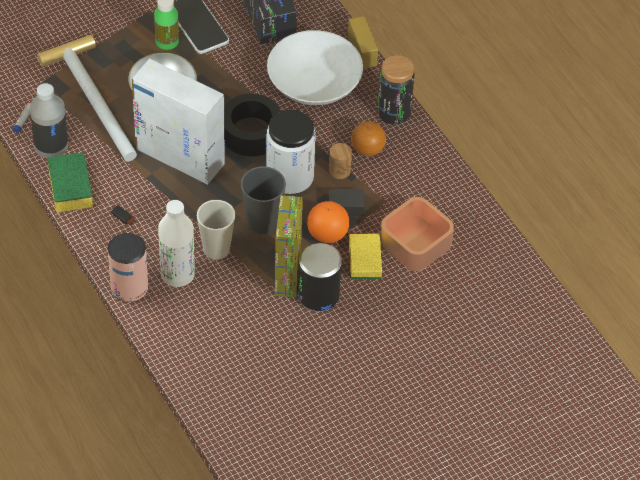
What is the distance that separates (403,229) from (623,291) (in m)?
0.992

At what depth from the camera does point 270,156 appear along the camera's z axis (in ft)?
13.256

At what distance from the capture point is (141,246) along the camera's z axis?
387.0 centimetres

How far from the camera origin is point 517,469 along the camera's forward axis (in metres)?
3.763

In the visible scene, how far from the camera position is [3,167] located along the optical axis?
5.059 meters

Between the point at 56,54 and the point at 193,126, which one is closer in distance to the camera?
the point at 193,126

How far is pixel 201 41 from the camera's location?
14.145ft

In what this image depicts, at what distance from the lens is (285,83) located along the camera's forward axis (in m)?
4.251

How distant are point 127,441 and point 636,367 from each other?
3.583ft

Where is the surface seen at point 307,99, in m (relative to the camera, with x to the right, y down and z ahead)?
(-0.024, -0.266, 4.235)

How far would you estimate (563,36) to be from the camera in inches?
210.43

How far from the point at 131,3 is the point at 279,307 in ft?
2.560

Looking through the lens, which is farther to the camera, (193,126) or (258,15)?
(258,15)

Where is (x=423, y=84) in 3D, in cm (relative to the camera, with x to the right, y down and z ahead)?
(24.2, -36.4, 524.2)

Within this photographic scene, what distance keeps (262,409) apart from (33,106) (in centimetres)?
71.6

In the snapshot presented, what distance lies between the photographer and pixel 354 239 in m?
4.014
